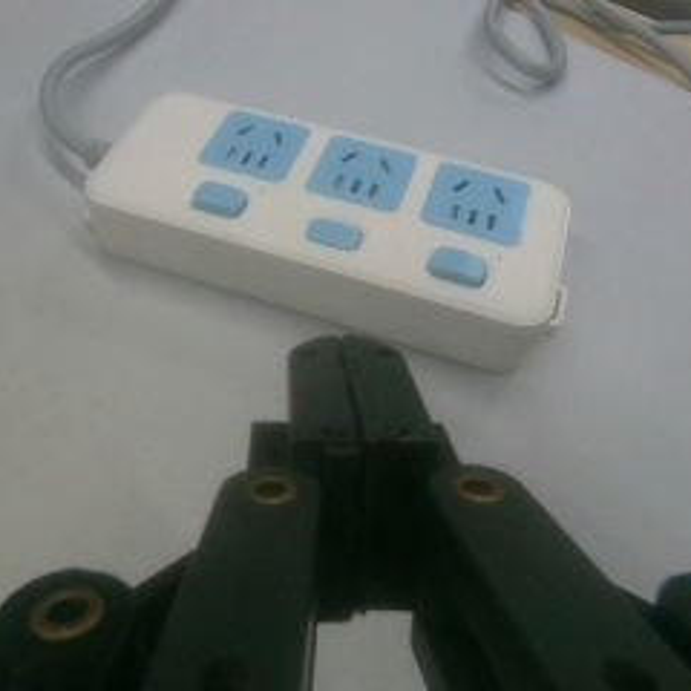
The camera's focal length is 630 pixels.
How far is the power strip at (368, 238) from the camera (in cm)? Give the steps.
True size ≈ 16.6 cm
Opposite edges: (96, 170), (562, 287)
Apparent size = sqrt((562 - 96)^2 + (287 - 170)^2) = 480 px
Distance = focal length * true size / apparent size = 630 * 16.6 / 480 = 21.8 cm
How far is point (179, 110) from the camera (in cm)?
24.7
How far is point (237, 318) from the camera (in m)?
0.23
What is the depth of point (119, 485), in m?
0.19
